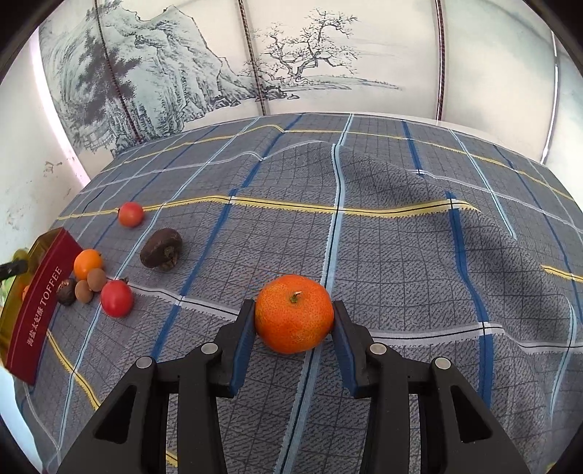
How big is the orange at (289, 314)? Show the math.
Actual size: about 3.9 cm
Edge pixels: (254, 314), (333, 314)
Size in the image = 333 - 254 = 79 px
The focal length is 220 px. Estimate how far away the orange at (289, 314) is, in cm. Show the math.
Depth = focal length * actual size / size in the image = 220 * 3.9 / 79 = 10.9 cm
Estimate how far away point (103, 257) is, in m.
0.204
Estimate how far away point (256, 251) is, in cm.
17.2
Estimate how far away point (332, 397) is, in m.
0.098
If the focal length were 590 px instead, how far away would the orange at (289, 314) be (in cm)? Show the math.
Depth = focal length * actual size / size in the image = 590 * 3.9 / 79 = 29.1 cm
